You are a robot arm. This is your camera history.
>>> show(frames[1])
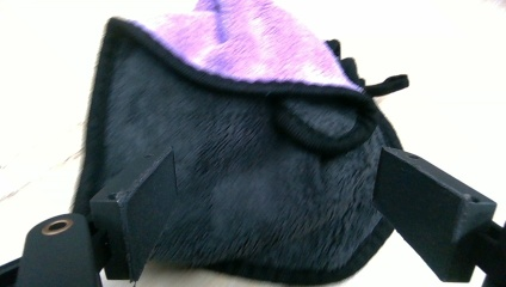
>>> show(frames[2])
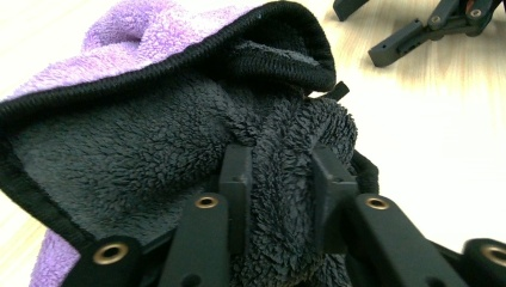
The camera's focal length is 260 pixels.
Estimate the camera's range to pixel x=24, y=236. 133 mm
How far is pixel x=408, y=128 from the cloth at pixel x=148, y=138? 183 mm
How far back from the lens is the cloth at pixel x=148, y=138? 90 mm
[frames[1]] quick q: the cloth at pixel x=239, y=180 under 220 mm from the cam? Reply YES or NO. YES
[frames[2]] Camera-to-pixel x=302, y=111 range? 105 mm
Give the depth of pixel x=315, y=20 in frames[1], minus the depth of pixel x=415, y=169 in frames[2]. 87 mm
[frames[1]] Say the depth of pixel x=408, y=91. 205 mm
